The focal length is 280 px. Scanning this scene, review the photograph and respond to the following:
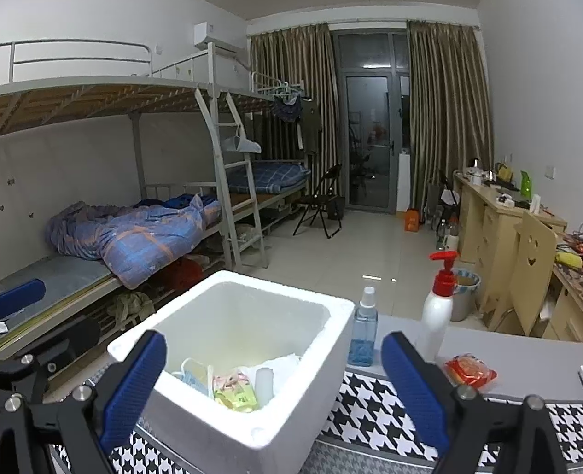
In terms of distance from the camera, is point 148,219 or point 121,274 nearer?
point 121,274

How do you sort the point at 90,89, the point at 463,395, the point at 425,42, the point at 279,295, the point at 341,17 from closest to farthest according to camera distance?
the point at 463,395 → the point at 279,295 → the point at 90,89 → the point at 425,42 → the point at 341,17

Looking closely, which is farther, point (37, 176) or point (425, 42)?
point (425, 42)

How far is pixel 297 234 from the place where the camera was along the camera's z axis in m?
3.158

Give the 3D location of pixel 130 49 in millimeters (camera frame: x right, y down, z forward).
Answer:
(-1482, -1829, 1918)

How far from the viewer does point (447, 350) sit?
1.291 feet

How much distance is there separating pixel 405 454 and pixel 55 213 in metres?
2.408

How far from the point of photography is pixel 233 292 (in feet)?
1.060

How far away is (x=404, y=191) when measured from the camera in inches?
141.34

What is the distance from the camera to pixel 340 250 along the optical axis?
269.1 centimetres

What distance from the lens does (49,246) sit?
1.556 metres

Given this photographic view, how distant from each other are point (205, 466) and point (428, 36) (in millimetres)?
4202

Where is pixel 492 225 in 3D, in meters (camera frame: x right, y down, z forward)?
(1.304, -0.099, 1.490)

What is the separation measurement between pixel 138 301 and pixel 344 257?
175.7cm

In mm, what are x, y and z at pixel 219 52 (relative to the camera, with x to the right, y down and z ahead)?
(-909, -2505, 3121)

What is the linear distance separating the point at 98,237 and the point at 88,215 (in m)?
0.449

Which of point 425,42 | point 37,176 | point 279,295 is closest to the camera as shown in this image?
point 279,295

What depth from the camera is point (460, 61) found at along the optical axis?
2.615 meters

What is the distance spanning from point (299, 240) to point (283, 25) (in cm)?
320.2

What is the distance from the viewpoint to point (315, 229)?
3.291 meters

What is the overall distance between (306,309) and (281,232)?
292.7 cm

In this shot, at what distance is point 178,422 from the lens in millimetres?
171

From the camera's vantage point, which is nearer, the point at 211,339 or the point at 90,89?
the point at 211,339
